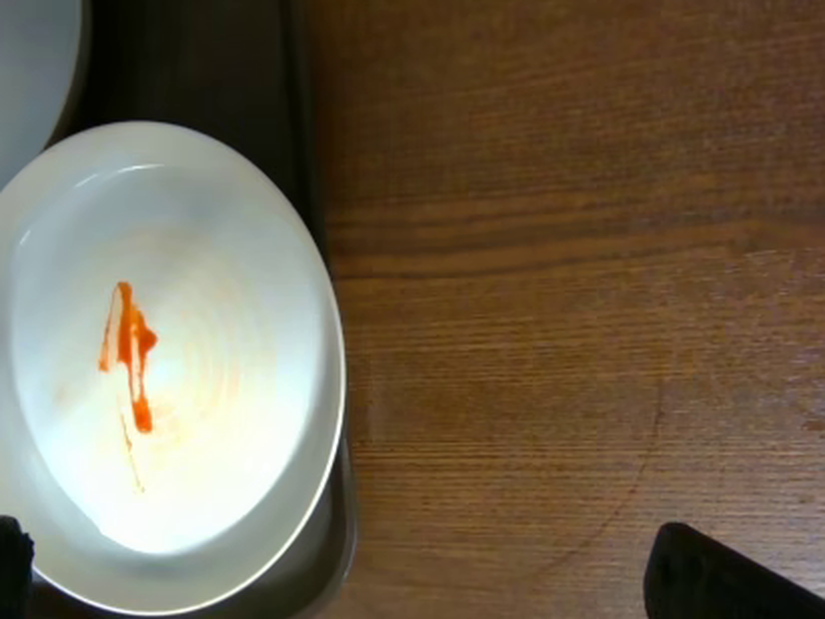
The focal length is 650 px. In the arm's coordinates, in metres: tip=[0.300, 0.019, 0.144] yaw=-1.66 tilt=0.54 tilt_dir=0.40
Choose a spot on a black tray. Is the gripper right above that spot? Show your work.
Black tray: pixel (201, 65)
Going straight down, the gripper lands at: (448, 425)
Offset right in the image ≈ -0.103 m
Offset up in the image ≈ 0.147 m
Image right, in the arm's axes = (cos(yaw), sin(yaw)) = (cos(-1.66), sin(-1.66)) = (-0.089, -0.996)
Image up, in the arm's axes = (-sin(yaw), cos(yaw)) = (0.996, -0.089)
Move = offset right × image right + offset up × image up = -0.103 × (-0.089, -0.996) + 0.147 × (0.996, -0.089) = (0.156, 0.090) m
Target = tip + move = (0.300, 0.019) + (0.156, 0.090) = (0.456, 0.109) m
Length of the move = √(0.156² + 0.090²) = 0.180 m
Lined up (within 0.02 m)? 0.180 ≥ 0.02, so no
